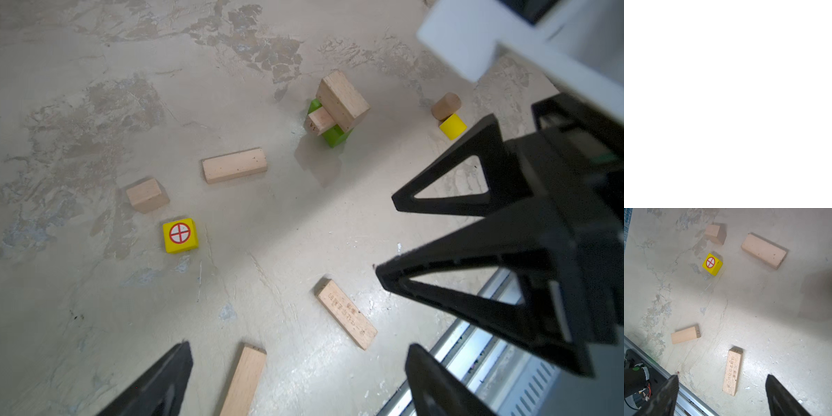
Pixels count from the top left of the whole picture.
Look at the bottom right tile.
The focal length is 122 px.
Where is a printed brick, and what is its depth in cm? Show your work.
Location: (733, 371)
Edges: (728, 394), (736, 350)
Size in the image = sqrt((736 - 728)**2 + (394 - 350)**2) = 45 px
True size ~ 7.9 cm
Depth = focal length * true size / size in the image = 122 * 7.9 / 45 = 21.4 cm
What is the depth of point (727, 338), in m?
0.244
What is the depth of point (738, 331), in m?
0.234
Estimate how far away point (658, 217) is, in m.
0.343
